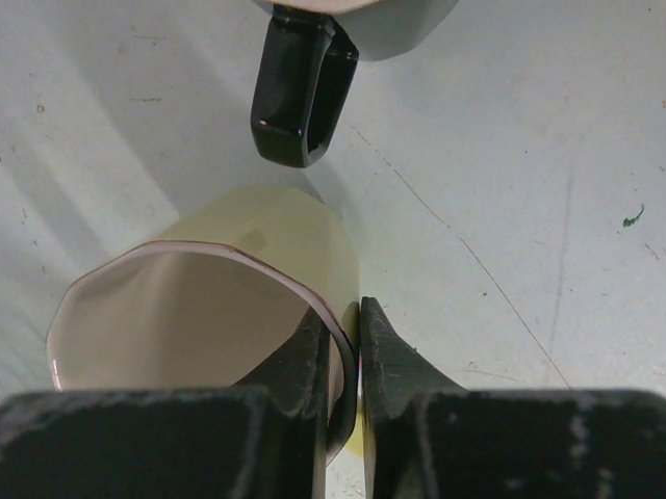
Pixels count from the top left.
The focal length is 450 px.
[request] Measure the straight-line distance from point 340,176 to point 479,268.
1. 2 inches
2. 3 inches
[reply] 2. 3 inches
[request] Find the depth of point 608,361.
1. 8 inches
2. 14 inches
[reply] 1. 8 inches
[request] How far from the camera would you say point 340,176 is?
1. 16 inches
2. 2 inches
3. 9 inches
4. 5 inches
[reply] 3. 9 inches
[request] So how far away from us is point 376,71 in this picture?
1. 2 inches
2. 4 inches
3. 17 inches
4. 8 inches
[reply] 4. 8 inches
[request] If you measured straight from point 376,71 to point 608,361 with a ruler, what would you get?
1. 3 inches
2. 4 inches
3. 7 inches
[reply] 3. 7 inches
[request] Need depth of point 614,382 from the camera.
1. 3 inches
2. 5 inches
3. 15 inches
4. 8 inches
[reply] 4. 8 inches
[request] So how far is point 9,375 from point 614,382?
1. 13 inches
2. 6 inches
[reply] 1. 13 inches
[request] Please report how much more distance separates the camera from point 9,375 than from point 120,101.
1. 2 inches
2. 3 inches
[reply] 1. 2 inches
